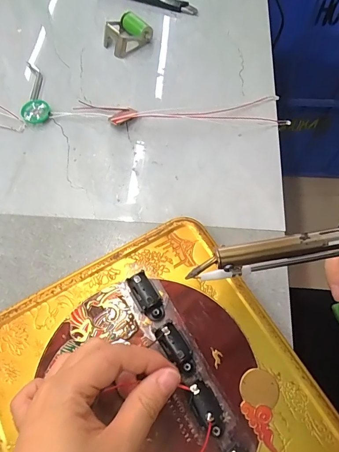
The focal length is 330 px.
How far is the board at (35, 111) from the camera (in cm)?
33.1
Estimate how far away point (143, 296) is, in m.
0.227
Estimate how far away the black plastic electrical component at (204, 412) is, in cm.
20.3
